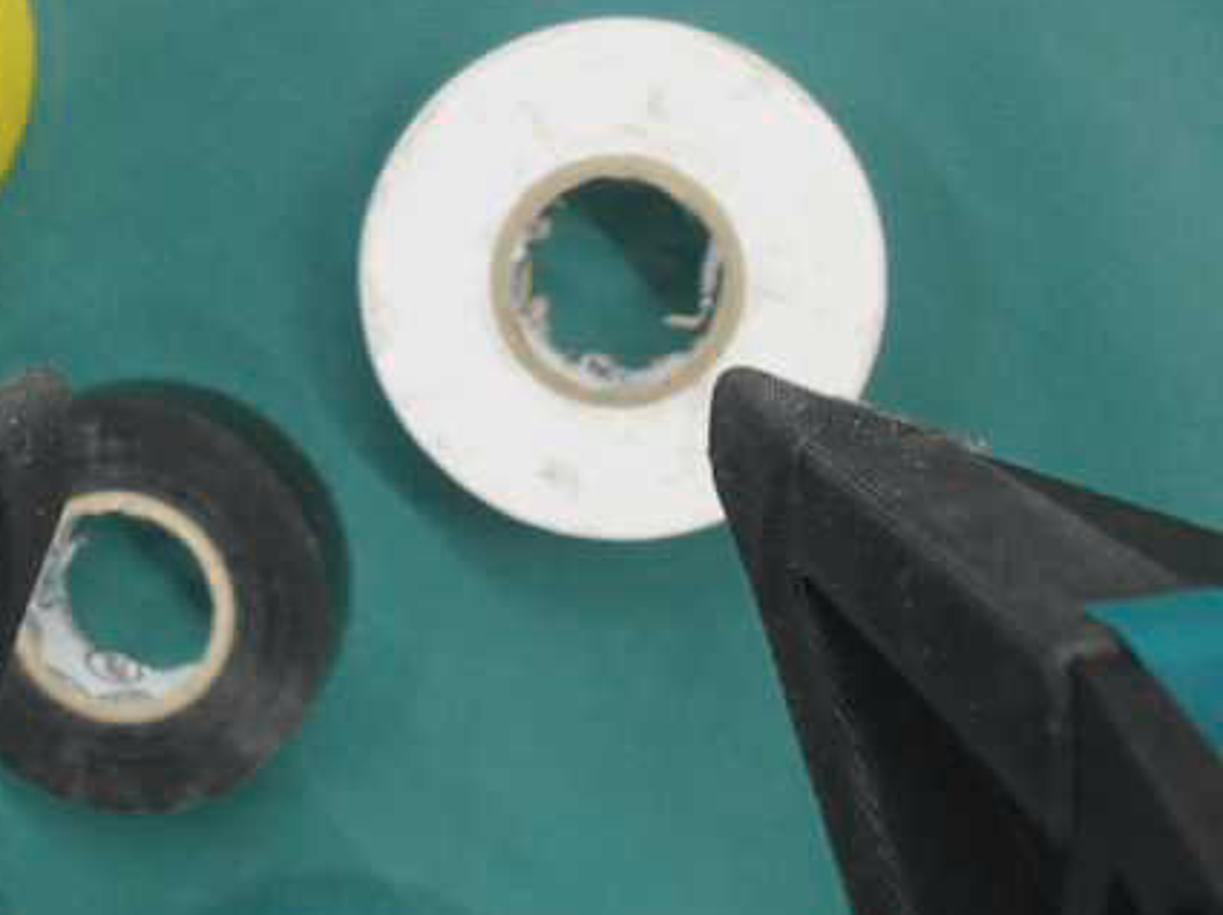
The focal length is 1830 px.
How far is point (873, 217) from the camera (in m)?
0.26
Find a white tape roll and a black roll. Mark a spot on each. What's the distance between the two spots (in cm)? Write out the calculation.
White tape roll: at (588, 447), depth ≈ 26.7 cm
Black roll: at (179, 447), depth ≈ 28.0 cm
Gap across the image ≈ 6.1 cm
Depth gap = 28.0 − 26.7 = 1.3 cm
Distance = √(gap across the image² + depth gap²) = √(6.1² + 1.3²) = 6.2 cm
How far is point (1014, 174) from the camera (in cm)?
26.9
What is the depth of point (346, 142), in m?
0.29
